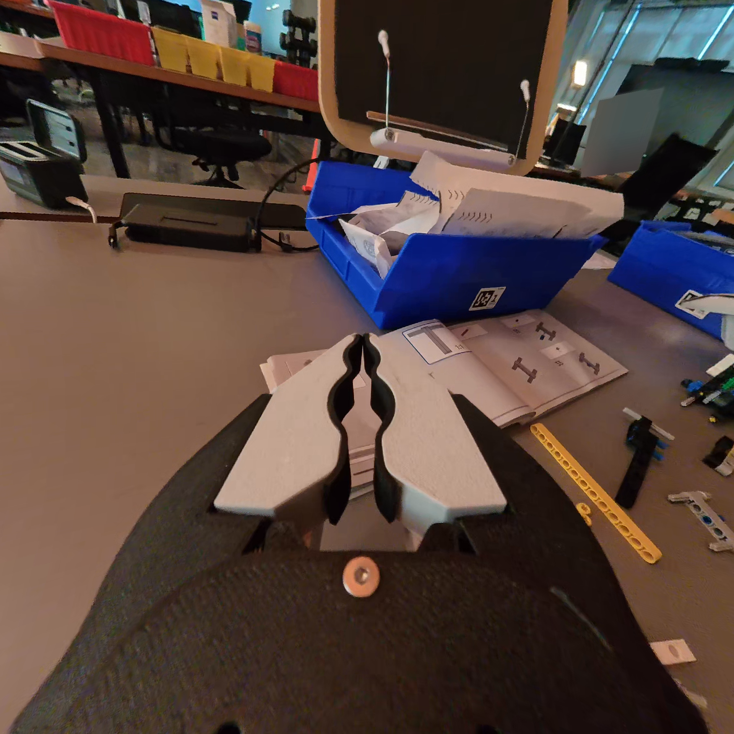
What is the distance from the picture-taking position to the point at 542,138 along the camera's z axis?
1.490 feet

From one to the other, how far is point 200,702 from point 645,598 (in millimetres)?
240

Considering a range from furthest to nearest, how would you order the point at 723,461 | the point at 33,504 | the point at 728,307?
the point at 728,307 > the point at 723,461 > the point at 33,504

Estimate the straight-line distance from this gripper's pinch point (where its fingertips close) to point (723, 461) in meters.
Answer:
0.331

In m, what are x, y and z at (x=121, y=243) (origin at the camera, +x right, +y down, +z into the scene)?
(-0.269, -0.135, 0.337)

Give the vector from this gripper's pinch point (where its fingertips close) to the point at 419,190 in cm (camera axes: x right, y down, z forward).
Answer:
(7.4, -23.5, 28.2)

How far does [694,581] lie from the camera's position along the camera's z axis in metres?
0.186

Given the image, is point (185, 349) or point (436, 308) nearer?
point (185, 349)

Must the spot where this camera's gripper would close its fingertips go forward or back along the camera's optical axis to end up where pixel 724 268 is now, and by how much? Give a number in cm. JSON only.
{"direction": "forward", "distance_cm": 28.9}

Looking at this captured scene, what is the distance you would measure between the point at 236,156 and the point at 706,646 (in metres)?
2.502

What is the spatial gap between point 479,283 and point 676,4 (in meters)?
8.198

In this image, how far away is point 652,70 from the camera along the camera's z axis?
452.1 cm

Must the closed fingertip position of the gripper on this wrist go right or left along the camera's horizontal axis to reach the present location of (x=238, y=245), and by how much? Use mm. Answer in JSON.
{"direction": "left", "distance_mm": 154}

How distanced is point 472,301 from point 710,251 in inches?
16.07

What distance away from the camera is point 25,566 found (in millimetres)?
132

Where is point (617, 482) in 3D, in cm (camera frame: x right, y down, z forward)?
(18.7, 8.6, 23.0)

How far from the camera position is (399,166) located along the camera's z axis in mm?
2631

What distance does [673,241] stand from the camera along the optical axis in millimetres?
481

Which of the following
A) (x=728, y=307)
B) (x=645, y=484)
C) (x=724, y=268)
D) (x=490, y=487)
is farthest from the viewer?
(x=724, y=268)

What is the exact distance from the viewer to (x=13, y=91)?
3.818 feet

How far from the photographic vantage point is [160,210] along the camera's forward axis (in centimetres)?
36.4

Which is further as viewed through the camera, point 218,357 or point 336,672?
point 218,357

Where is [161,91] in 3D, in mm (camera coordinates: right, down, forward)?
(-845, -1134, 1266)

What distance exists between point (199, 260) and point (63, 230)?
0.470 feet

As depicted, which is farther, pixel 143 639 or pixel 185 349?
pixel 185 349

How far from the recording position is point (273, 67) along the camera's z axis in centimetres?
126.1

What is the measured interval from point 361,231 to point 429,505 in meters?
0.268
